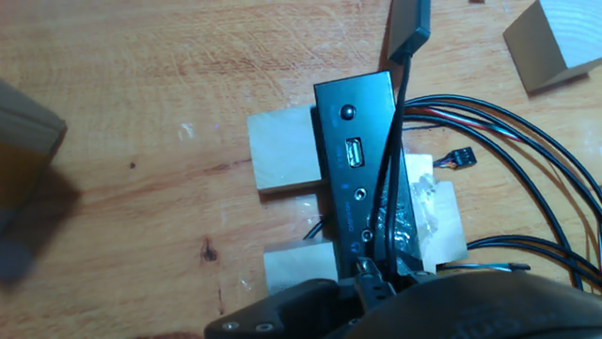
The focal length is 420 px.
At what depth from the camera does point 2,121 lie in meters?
0.26

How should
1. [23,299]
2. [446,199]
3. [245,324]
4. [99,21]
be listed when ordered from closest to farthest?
1. [245,324]
2. [446,199]
3. [23,299]
4. [99,21]

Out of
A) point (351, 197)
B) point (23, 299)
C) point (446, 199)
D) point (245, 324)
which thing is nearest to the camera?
point (245, 324)

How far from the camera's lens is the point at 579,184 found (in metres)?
0.29

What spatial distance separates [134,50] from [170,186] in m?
0.11

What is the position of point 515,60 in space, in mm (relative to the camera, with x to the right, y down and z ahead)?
(154, -81, 314)

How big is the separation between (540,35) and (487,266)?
0.16 m

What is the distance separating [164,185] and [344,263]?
156 mm

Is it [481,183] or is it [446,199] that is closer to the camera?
[446,199]

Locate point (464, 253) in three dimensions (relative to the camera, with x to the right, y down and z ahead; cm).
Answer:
(9.3, 4.9, 25.3)

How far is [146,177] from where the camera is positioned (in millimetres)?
315

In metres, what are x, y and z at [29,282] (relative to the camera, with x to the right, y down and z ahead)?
(-0.200, 0.080, 0.307)

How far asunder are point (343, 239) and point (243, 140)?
125 millimetres

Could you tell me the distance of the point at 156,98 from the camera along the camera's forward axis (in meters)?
0.32

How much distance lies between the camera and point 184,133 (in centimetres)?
31.8

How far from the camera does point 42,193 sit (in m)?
0.32

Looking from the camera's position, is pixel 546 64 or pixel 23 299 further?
pixel 23 299

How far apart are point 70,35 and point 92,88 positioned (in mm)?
48

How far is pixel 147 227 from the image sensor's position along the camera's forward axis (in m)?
0.31

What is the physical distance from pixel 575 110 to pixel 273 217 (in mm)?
233

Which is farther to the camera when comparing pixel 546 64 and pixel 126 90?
pixel 126 90

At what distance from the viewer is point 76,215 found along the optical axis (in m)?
0.31

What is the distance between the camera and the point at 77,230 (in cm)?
31.1
